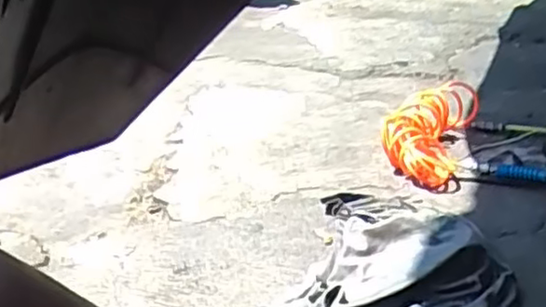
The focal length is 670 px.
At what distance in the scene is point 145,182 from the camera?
134.1 centimetres

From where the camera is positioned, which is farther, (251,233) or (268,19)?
(268,19)

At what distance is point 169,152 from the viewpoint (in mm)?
1521

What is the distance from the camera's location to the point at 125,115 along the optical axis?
393 millimetres

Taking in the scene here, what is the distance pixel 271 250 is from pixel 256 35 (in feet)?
5.45

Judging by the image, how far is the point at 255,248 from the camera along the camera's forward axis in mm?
1101

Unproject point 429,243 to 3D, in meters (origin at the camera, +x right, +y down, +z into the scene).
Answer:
(0.230, 0.132, 0.992)

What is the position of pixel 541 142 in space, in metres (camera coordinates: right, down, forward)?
(0.563, -0.022, 1.416)

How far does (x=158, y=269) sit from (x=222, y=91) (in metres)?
0.94

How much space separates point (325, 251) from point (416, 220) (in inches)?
6.13

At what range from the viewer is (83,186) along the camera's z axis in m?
1.36

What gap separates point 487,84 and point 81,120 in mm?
1655

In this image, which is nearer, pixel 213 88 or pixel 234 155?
pixel 234 155

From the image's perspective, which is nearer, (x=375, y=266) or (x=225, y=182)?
(x=375, y=266)

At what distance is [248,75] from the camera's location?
206.4cm

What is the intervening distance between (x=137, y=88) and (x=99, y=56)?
0.129 ft

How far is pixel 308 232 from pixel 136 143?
0.50 m

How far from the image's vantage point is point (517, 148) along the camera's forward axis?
4.730 feet

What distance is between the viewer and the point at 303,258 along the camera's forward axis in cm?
106.3

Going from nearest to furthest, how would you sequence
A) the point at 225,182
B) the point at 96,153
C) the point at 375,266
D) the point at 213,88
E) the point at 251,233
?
the point at 375,266 < the point at 251,233 < the point at 225,182 < the point at 96,153 < the point at 213,88

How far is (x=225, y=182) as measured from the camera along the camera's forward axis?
1290mm

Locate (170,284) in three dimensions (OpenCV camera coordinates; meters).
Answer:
(-0.155, 0.198, 1.015)

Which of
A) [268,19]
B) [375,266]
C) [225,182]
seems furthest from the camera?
[268,19]
